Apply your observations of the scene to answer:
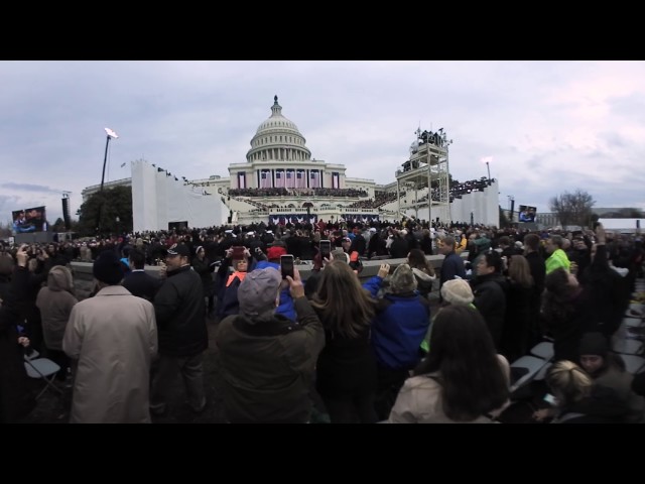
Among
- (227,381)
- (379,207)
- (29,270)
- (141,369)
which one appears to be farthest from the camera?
(379,207)

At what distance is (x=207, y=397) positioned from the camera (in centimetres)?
440

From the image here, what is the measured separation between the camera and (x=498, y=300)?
376cm

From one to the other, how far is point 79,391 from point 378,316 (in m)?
2.38

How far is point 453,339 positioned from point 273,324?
1.07 meters

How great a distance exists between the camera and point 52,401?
432cm

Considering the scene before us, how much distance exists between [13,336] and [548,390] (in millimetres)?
5093

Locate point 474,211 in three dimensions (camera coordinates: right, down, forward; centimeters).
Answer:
(1631, -331, 3881)

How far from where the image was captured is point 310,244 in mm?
11984

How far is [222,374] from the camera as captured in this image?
7.93ft

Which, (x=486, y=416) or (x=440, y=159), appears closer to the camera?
(x=486, y=416)

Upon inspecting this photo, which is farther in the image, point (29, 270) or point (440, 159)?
point (440, 159)

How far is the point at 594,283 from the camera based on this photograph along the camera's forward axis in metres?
4.39

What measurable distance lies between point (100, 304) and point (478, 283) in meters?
3.83

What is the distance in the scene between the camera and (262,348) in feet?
7.25

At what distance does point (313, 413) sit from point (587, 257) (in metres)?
6.65

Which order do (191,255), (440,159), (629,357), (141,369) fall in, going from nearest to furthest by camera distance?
(141,369), (629,357), (191,255), (440,159)

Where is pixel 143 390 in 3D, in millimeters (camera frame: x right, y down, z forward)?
(-1412, 1173, 2848)

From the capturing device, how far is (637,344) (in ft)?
15.9

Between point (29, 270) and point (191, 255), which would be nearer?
point (29, 270)

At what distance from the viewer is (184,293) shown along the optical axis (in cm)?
381

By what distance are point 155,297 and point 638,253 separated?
8803 millimetres

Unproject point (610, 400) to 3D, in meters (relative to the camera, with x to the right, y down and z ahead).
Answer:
(1.82, 1.00, 2.28)
